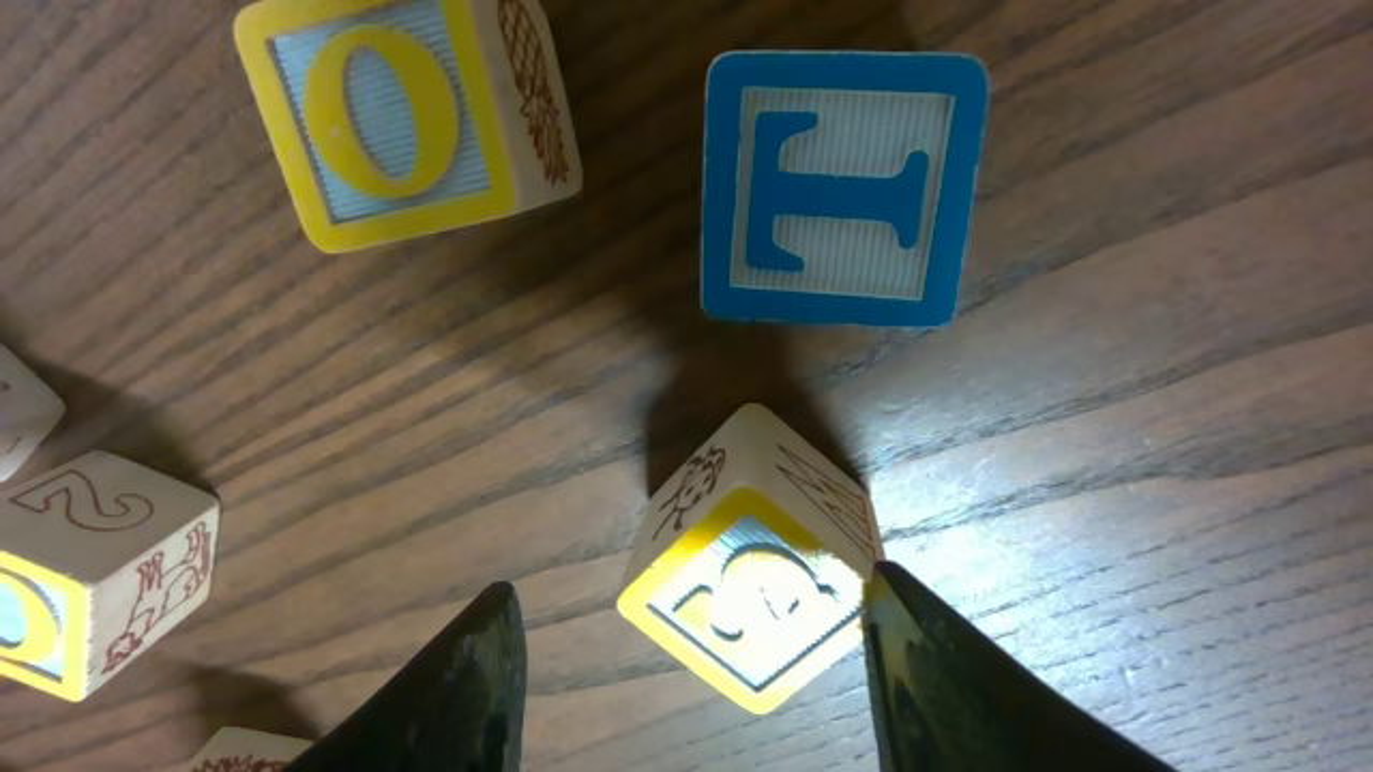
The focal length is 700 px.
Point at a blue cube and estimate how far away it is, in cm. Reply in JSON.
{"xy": [842, 127], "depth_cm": 7.6}
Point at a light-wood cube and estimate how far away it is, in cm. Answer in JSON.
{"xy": [108, 526], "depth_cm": 12.9}
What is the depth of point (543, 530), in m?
0.14
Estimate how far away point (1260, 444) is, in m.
0.11
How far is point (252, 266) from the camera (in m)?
0.13
